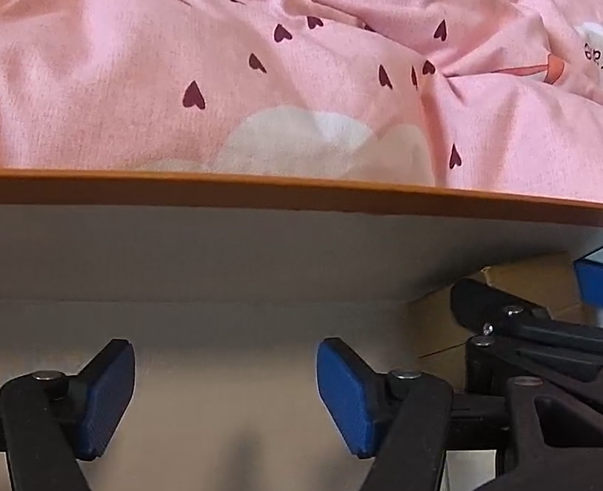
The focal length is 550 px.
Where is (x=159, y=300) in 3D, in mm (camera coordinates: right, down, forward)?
(-58, 23, 224)

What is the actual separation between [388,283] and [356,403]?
128 millimetres

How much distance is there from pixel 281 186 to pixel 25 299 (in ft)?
0.424

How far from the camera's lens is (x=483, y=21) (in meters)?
0.375

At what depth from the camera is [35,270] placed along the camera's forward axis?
0.172 metres

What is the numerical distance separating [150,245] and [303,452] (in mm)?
121

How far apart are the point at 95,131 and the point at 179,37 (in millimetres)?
68

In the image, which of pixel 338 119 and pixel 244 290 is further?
pixel 338 119

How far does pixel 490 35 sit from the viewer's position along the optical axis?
1.230 ft

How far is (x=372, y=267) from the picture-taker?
8.25 inches

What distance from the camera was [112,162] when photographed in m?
0.211

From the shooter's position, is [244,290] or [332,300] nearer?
[244,290]

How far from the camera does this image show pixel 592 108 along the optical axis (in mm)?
325

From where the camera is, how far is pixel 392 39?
0.358 m

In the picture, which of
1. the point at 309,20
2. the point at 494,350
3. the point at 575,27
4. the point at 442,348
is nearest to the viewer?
the point at 494,350

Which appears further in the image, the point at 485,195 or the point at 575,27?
the point at 575,27

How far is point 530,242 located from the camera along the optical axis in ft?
0.679

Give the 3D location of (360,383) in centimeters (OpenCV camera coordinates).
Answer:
(1.3, 2.9, 11.4)

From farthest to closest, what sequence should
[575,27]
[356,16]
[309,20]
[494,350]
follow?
[575,27]
[356,16]
[309,20]
[494,350]

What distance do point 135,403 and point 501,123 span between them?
0.251 metres

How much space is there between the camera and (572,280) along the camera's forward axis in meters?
0.227

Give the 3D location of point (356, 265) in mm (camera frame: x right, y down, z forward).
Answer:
(21, 8, 208)

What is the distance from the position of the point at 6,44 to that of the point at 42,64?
23mm
